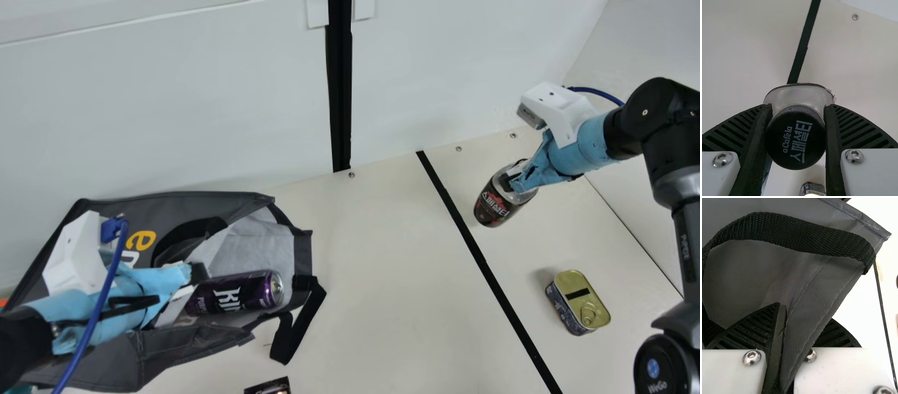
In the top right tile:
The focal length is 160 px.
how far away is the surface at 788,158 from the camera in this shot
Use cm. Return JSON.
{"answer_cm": 10.2}
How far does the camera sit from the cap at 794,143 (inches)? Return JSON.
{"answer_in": 3.9}
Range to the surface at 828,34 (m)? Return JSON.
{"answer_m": 0.329}
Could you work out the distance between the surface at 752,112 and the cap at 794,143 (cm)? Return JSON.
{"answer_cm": 3.6}
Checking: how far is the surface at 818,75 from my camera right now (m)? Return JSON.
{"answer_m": 0.324}
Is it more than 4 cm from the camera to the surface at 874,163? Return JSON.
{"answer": true}
